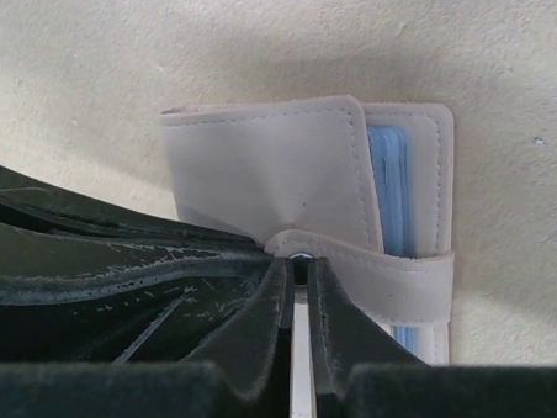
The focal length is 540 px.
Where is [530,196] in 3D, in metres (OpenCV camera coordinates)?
(0.066, -0.003, 0.136)

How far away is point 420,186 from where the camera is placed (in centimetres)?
14.1

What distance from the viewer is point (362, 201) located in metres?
0.141

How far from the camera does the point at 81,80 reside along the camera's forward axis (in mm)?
185

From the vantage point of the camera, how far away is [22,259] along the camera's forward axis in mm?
89

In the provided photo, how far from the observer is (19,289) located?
84 millimetres

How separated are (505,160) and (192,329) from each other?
9.1 centimetres

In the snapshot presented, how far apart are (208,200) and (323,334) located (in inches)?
3.09

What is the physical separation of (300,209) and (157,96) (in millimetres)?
63

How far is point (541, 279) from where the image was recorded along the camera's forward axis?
14.3 cm

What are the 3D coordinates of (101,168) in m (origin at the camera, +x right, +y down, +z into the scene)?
(-0.064, -0.015, 0.198)

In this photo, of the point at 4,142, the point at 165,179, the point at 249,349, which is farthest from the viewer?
the point at 4,142

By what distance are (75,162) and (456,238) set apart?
138 millimetres

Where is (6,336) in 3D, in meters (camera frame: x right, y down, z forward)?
(-0.048, 0.023, 0.097)

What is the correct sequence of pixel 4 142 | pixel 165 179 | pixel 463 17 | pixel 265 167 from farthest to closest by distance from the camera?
pixel 4 142 → pixel 165 179 → pixel 265 167 → pixel 463 17

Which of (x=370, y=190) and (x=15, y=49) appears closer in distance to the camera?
(x=370, y=190)

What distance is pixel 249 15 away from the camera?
0.151 meters

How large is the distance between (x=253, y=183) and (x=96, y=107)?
0.234ft

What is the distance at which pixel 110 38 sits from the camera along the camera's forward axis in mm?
174

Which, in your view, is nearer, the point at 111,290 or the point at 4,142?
the point at 111,290

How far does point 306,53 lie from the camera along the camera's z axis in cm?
14.8

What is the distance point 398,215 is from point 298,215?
0.027 m

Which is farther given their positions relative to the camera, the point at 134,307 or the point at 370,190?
the point at 370,190
